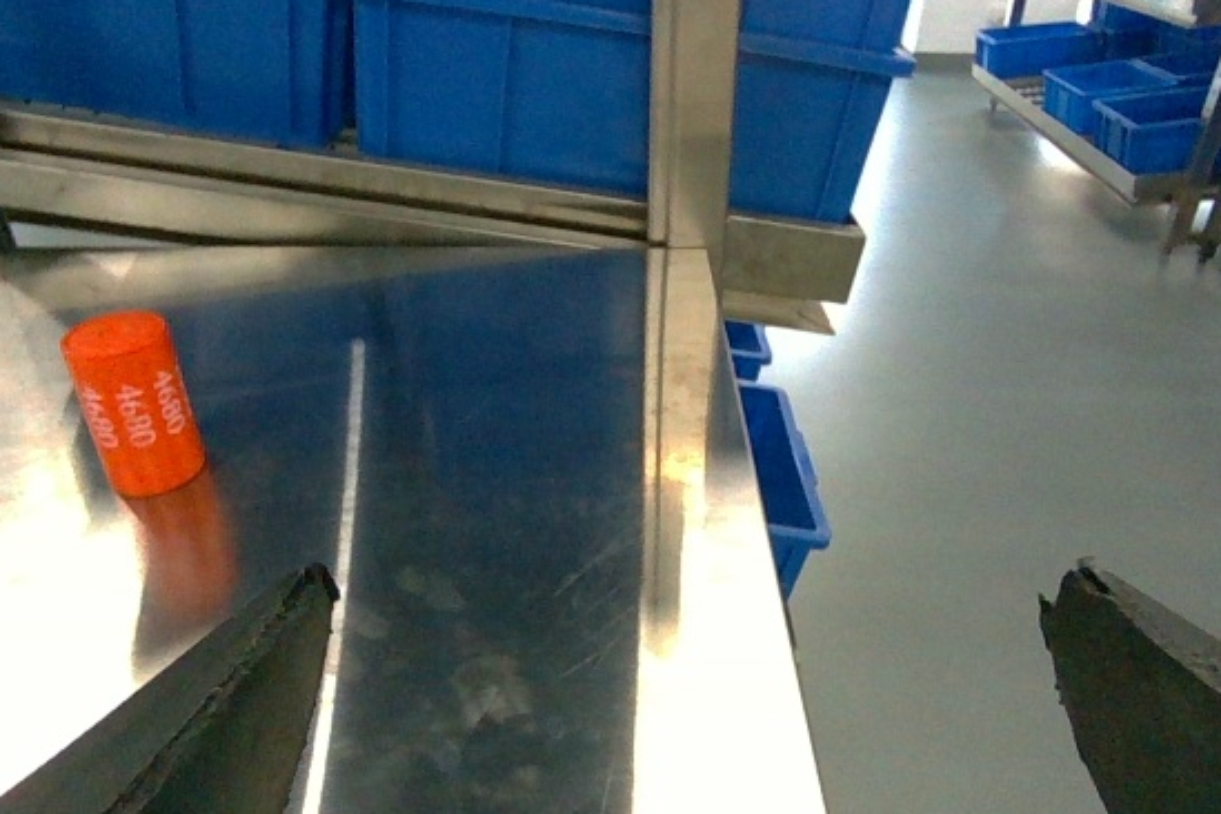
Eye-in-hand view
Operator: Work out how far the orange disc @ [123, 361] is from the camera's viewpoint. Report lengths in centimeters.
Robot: 41.3 cm.
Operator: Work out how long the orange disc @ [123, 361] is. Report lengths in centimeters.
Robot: 9.3 cm.
